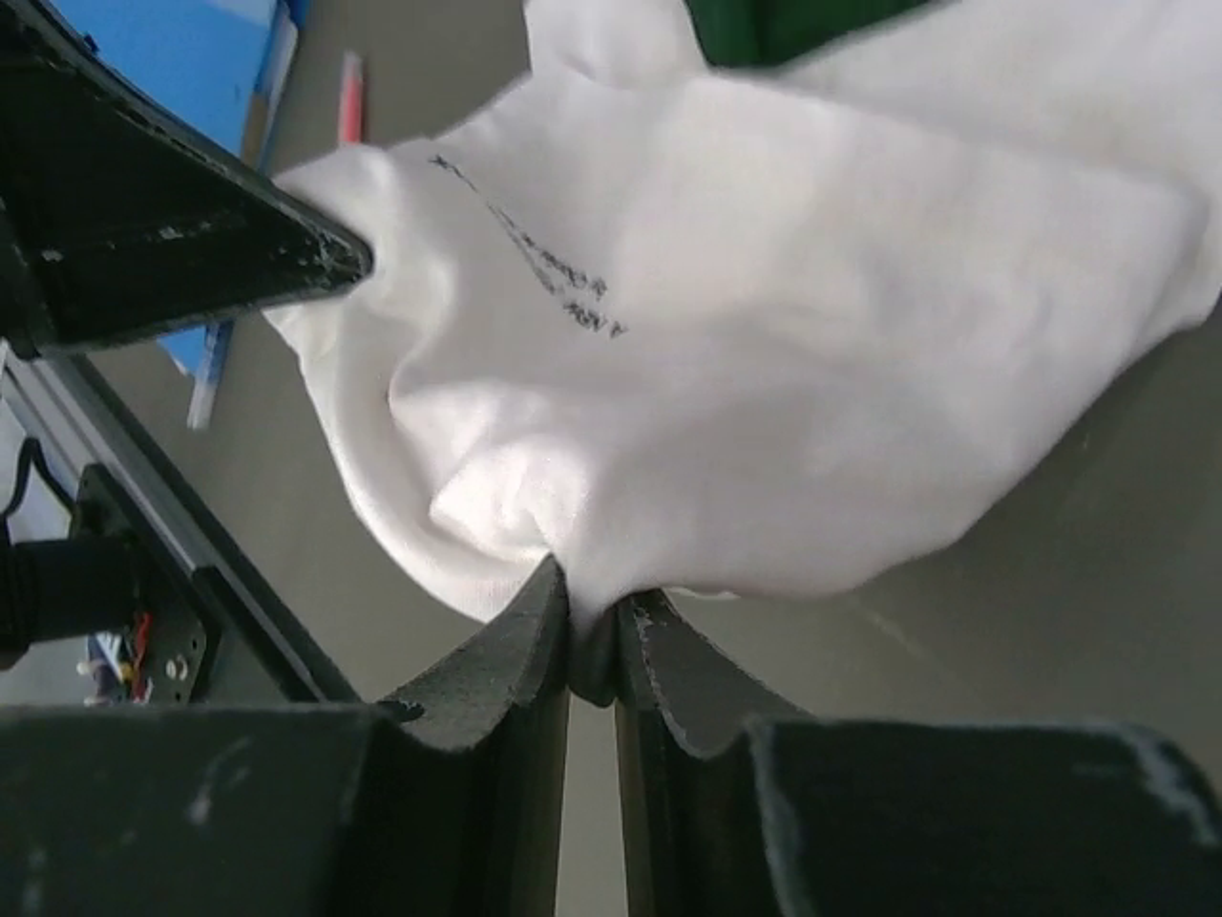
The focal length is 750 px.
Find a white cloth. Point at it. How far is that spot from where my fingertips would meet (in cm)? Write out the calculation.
Where the fingertips would meet: pixel (592, 566), depth ≈ 14.9 cm
White cloth: pixel (697, 329), depth ≈ 20.3 cm
Ahead = object depth - fingertip depth = 20.3 - 14.9 = 5.4 cm
Right of the fingertips ≈ 2.7 cm
Down from the fingertips ≈ -5.7 cm
Straight-line distance = sqrt(ahead^2 + right^2 + down^2) = sqrt(5.4^2 + 2.7^2 + (-5.7)^2) = 8.3 cm
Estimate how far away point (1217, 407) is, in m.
0.171
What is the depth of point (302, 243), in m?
0.201
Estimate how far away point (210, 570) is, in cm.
44.7
